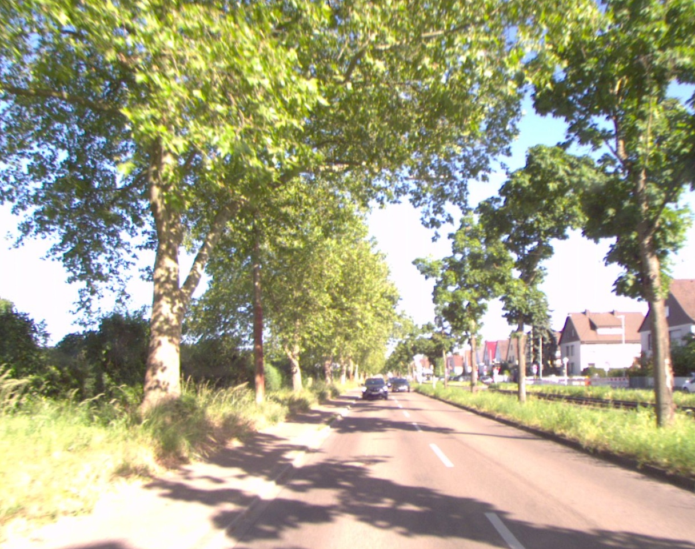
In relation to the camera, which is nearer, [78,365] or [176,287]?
[176,287]

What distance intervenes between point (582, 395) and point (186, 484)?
30878 millimetres

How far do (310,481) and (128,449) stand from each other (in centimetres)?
326

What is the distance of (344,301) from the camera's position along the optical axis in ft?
95.5

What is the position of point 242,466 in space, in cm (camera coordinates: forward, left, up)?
(926, 194, -354)

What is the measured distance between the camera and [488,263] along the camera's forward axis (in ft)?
69.6

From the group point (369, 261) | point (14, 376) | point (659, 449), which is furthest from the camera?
point (369, 261)

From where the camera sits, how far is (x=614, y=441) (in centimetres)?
874

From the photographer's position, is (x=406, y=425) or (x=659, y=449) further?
(x=406, y=425)

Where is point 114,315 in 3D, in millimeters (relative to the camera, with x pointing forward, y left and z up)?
(19814, 8539, -1623)

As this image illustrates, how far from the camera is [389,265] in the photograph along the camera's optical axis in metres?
52.0

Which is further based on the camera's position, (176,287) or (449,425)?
(449,425)

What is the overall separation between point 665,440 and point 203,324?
72.7 feet

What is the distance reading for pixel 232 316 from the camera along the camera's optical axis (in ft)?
95.5

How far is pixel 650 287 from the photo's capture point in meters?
9.66

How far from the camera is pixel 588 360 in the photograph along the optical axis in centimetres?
7510

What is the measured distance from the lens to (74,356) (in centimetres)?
1908

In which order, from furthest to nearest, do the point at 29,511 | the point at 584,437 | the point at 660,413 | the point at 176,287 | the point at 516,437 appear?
the point at 516,437
the point at 176,287
the point at 584,437
the point at 660,413
the point at 29,511

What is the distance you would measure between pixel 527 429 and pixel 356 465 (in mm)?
6237

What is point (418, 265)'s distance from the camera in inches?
1139

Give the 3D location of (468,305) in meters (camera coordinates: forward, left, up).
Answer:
(27.11, -6.38, -1.69)

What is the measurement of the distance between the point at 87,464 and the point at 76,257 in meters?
9.11

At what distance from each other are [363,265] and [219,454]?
1884 centimetres
